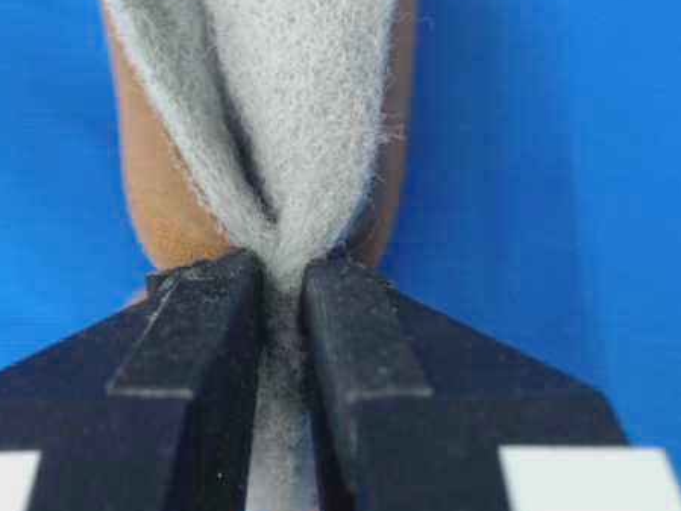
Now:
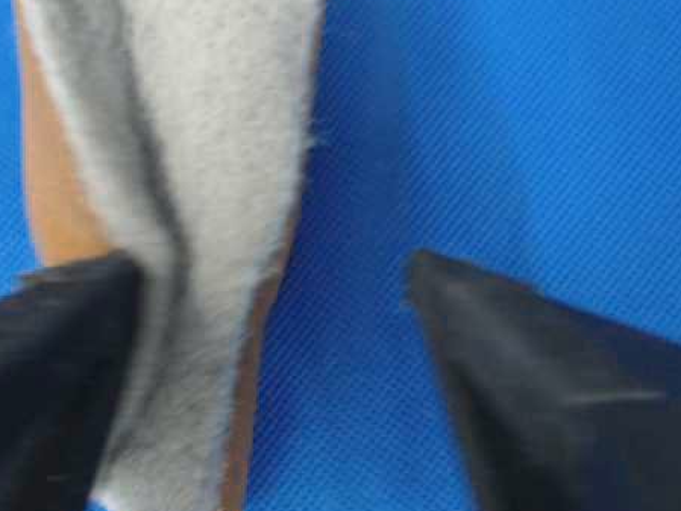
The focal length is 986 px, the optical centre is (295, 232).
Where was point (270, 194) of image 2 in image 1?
moved
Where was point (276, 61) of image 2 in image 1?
moved
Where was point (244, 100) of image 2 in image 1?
moved
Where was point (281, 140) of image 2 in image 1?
moved
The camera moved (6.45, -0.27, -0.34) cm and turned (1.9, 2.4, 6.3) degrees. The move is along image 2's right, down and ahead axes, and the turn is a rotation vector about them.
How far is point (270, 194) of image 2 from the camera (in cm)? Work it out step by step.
Same point in image 1: it moved, so can't triangulate
Depth by eye ≈ 15.8 cm
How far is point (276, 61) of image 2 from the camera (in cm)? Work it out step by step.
Same point in image 1: it moved, so can't triangulate
Depth by eye ≈ 15.6 cm
